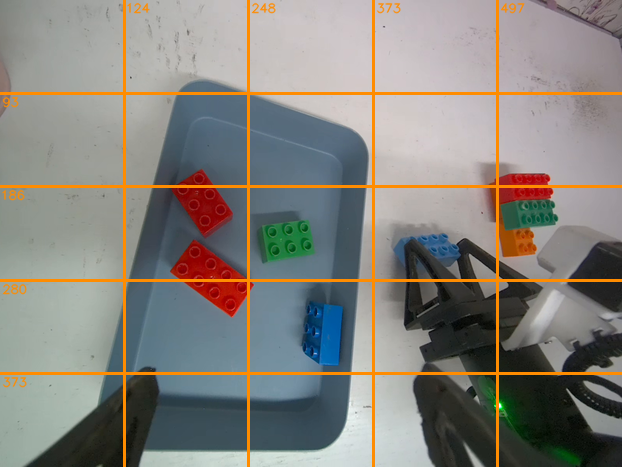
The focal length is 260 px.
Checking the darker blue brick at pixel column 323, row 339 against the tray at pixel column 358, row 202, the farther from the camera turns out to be the tray.
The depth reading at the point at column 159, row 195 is 8.1in.
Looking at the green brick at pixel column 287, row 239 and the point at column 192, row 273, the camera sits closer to the point at column 192, row 273.
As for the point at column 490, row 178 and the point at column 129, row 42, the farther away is the point at column 490, row 178.
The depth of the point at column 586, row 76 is 20.5in.
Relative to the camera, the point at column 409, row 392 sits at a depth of 11.6in.
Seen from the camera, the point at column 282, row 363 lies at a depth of 9.8in.
